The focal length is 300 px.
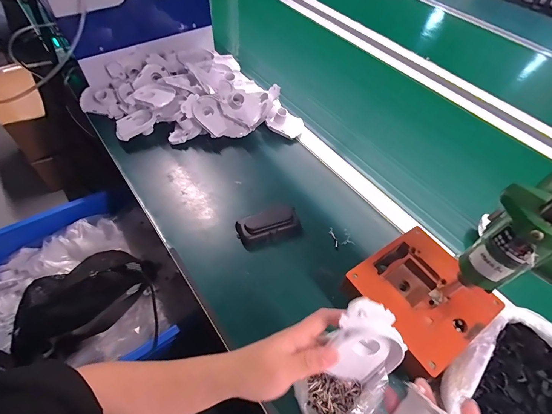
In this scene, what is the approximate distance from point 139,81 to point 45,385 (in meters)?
0.58

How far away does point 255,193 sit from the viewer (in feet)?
1.86

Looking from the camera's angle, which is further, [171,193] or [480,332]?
[171,193]

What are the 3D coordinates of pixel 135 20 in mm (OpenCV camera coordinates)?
(-364, -480, 782)

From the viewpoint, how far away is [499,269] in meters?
0.27

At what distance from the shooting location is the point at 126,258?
0.63 meters

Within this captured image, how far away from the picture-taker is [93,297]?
0.57m

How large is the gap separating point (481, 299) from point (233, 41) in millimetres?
1556

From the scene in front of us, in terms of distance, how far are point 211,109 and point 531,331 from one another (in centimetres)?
64.2

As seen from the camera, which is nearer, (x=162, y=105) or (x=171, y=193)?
(x=171, y=193)

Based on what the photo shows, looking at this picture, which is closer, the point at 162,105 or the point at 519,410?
the point at 519,410

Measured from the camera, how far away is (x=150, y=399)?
0.991ft

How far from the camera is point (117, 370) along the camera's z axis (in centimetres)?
33.0

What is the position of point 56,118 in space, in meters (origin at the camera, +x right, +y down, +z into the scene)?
(-0.741, -0.298, 1.022)

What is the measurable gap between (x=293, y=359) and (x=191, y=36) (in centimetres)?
74.2

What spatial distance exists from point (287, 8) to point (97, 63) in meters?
1.06

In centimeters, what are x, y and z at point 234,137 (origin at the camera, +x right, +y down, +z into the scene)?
(-8.6, -14.5, 63.3)

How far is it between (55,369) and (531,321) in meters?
0.57

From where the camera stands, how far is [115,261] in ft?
2.04

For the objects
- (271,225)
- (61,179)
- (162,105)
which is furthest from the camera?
(61,179)

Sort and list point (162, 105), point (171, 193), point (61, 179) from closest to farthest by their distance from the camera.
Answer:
point (171, 193) → point (162, 105) → point (61, 179)

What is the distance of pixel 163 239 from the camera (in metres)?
0.50

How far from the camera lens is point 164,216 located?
53.7cm
